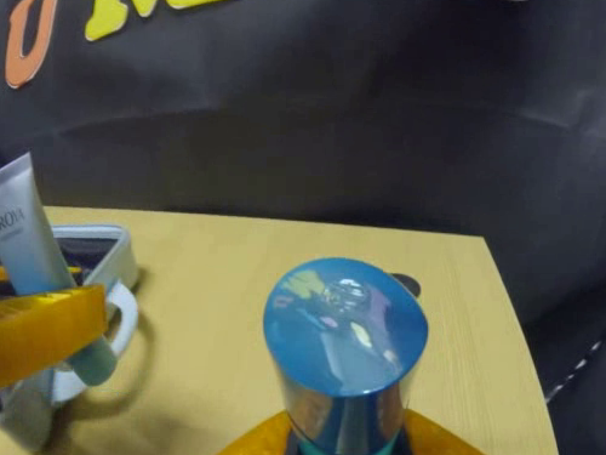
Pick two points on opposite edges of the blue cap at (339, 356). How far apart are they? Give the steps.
Physical size ≈ 3.0 cm
Edge pixels: (264, 334), (407, 376)
Size in the image = √((407 - 264)² + (376 - 334)²) = 149 px
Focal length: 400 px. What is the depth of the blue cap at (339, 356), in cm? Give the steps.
Distance = focal length · physical size / size in the image = 400 · 3.0 / 149 = 8.1 cm
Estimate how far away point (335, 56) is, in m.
0.45
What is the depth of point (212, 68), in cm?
47.5
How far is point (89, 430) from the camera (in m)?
0.29
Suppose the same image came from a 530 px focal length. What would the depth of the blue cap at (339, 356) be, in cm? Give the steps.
Distance = focal length · physical size / size in the image = 530 · 3.0 / 149 = 10.7 cm
